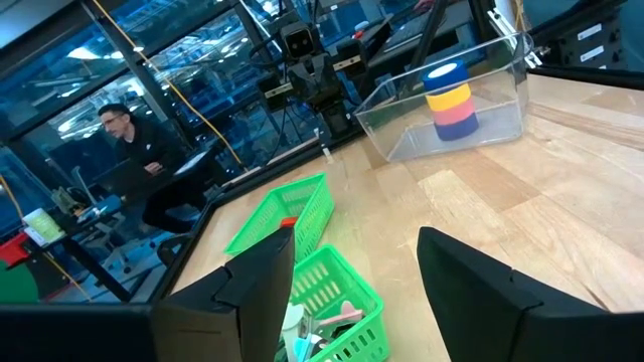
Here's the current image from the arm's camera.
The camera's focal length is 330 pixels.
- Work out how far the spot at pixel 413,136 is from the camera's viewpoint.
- I'd say 50.0 centimetres.
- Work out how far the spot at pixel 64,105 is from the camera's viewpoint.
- I'd say 266.5 centimetres.
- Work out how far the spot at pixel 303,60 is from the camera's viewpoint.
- I'd say 54.1 centimetres.
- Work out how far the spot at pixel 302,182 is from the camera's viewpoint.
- I'd say 52.2 centimetres.
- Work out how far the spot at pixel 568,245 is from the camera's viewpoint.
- I'd say 26.2 centimetres.
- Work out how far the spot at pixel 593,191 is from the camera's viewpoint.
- I'd say 29.6 centimetres.
